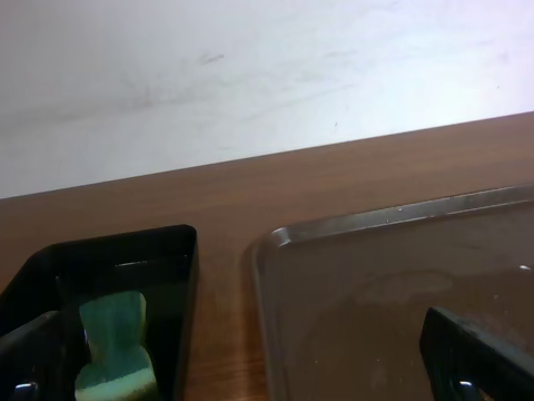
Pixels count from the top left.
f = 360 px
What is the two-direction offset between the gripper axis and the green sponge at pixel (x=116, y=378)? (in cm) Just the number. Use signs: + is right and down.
(-9, 15)
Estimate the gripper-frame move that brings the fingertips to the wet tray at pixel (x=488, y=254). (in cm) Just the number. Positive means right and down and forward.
(23, 12, 21)
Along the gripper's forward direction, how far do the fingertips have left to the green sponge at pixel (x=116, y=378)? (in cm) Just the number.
10
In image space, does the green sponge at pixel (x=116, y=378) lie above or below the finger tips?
below
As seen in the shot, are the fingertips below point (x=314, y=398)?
no
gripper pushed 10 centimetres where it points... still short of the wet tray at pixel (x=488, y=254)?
yes
